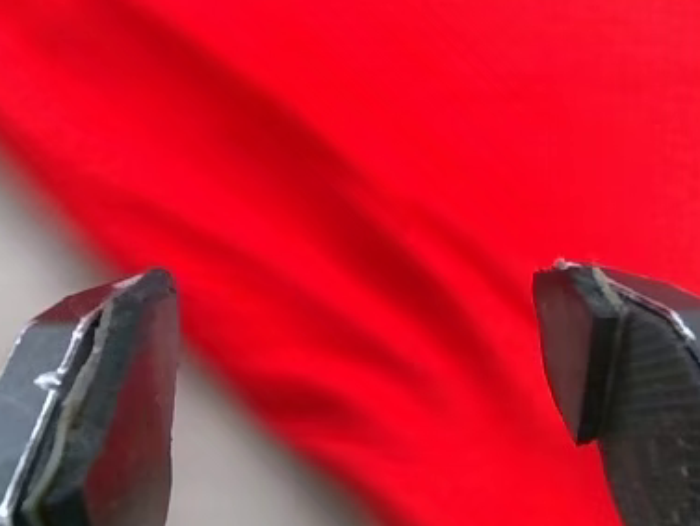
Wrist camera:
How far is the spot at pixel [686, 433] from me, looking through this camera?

7.2cm

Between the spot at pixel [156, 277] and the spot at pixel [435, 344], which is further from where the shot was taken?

the spot at pixel [435, 344]

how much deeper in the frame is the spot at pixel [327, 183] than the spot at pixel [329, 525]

2.5cm

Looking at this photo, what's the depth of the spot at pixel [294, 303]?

14.2cm

